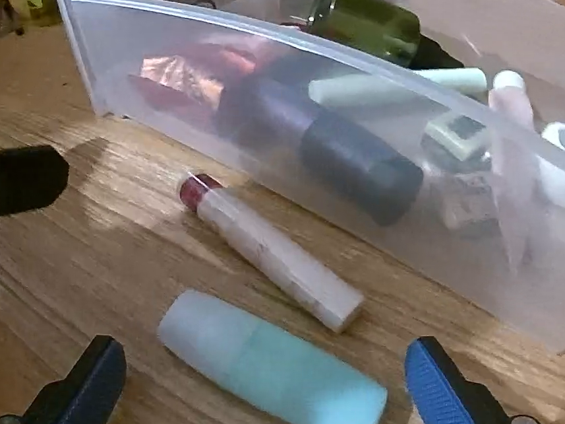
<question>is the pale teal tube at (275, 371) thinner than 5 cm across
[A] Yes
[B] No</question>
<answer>[A]</answer>
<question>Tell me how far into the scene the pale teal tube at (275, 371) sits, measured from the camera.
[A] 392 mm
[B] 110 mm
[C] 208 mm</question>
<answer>[B]</answer>
